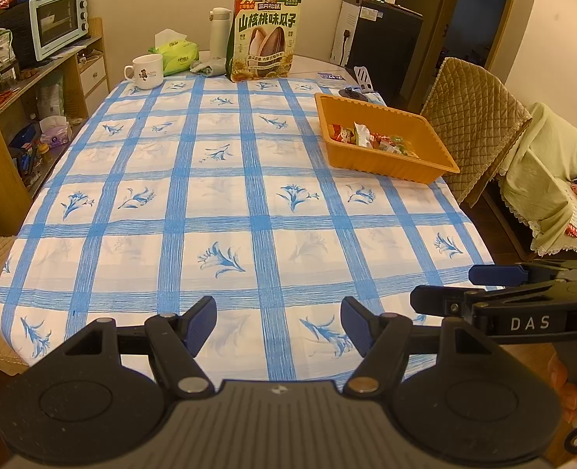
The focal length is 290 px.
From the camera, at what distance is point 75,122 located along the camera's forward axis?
1023mm

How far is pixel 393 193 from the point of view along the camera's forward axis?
49.3cm

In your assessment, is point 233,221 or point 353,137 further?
point 353,137

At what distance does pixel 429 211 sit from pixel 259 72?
23.13 inches

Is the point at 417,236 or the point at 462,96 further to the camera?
the point at 462,96

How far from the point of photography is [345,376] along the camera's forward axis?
0.283 m

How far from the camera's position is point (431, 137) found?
56.1cm

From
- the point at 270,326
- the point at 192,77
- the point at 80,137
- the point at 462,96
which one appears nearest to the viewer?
the point at 270,326

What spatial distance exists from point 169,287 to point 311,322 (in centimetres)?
17.0

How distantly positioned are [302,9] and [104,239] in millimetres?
1388

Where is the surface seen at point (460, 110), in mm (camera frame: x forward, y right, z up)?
(869, 640, 454)

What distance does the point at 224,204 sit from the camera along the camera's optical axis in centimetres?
41.4

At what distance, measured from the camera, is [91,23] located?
92.2 centimetres

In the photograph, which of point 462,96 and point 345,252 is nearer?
point 345,252

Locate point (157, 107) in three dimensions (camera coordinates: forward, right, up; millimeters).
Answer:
(584, -303, 298)

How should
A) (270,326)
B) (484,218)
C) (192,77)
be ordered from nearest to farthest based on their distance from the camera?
(270,326), (192,77), (484,218)

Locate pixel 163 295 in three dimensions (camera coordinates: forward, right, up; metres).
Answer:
(0.309, -0.144, -0.071)

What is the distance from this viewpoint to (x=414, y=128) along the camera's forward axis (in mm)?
615

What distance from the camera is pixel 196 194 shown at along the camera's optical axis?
1.375ft

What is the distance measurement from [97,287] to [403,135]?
26.65 inches

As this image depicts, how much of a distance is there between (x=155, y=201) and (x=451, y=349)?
16.43 inches

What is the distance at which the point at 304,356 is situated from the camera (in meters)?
0.292

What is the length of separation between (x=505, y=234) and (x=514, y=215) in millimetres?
161
